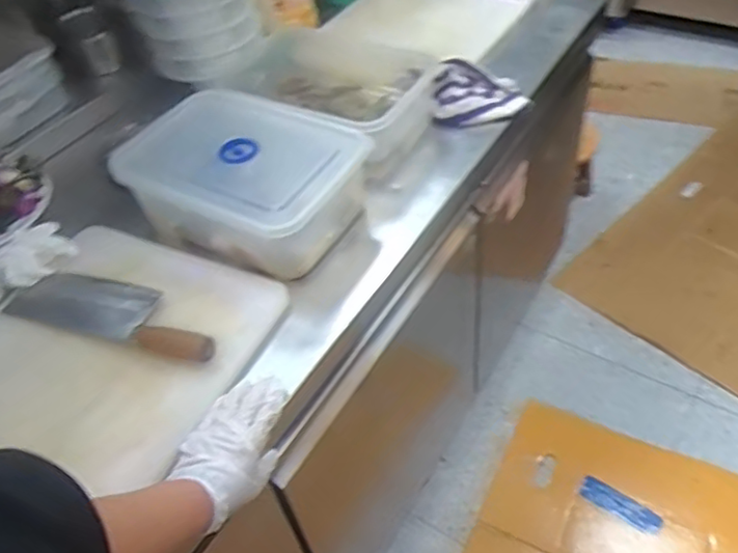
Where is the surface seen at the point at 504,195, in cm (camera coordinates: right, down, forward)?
(23.4, -13.9, 111.7)

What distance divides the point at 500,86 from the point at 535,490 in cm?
87.0

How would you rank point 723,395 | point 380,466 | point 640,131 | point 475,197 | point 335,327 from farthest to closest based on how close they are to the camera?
point 640,131 > point 723,395 > point 380,466 > point 475,197 > point 335,327

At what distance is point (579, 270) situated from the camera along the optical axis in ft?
5.89

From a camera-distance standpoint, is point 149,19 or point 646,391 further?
point 646,391

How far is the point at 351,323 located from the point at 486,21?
735 millimetres

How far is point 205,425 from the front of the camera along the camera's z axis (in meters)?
0.68

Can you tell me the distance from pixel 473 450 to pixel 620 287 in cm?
63.9

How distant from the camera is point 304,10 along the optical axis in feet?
3.69

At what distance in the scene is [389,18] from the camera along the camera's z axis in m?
1.17

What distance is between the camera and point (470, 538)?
135.0 centimetres

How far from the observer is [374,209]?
0.91m

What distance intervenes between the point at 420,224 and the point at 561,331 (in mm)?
877

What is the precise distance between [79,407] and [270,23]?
26.71 inches

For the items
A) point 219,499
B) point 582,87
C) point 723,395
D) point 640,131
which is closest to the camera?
point 219,499

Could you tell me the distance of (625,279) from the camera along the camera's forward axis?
1.79 meters

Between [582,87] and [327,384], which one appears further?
[582,87]

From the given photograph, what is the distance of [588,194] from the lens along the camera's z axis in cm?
197.5

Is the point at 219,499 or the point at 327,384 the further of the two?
the point at 327,384

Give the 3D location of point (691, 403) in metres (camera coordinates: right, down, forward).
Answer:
(0.755, 0.296, 1.508)

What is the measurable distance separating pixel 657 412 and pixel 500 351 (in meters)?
0.38

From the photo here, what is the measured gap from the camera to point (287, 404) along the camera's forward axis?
2.343 ft

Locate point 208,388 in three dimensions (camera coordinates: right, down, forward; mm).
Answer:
(-175, 122, 710)
